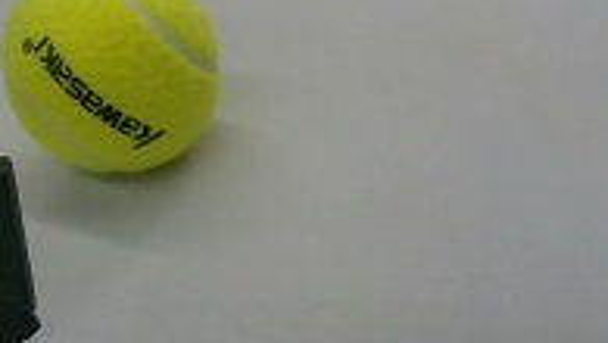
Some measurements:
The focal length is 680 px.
more distant: pixel (x=347, y=79) or the ball at pixel (x=110, y=63): Pixel (x=347, y=79)
measured depth of pixel (x=600, y=322): 6.4 inches
the ball at pixel (x=110, y=63)–pixel (x=516, y=226) distance: 4.8 inches
